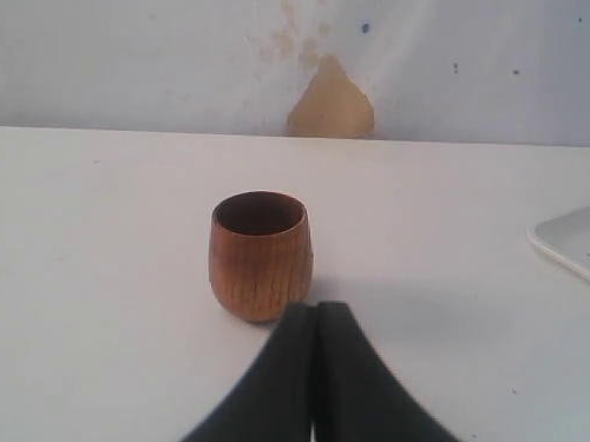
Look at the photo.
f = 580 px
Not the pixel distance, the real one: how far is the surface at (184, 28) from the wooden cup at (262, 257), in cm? 38.7 cm
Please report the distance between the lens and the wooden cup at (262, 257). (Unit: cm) 37.9 cm
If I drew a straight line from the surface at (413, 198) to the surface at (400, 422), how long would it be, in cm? 51.7 cm
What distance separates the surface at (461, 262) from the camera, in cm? 48.5 cm
